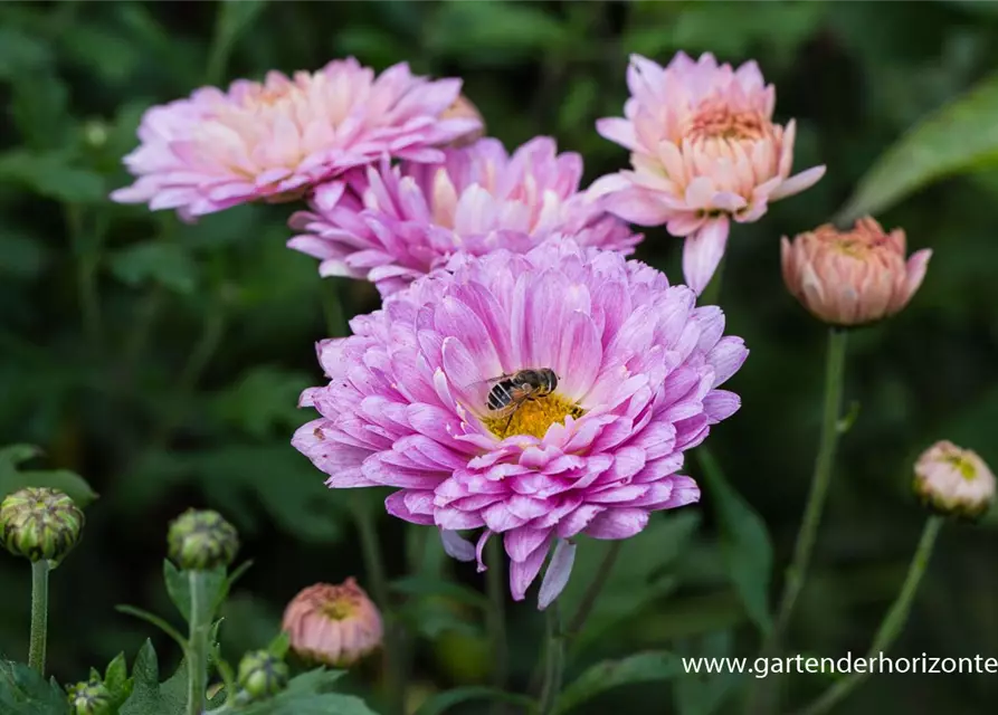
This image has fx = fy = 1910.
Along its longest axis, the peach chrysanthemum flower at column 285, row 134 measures five centimetres.
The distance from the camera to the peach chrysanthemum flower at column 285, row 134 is twenty-nine centimetres.
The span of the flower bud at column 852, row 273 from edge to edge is two centimetres.
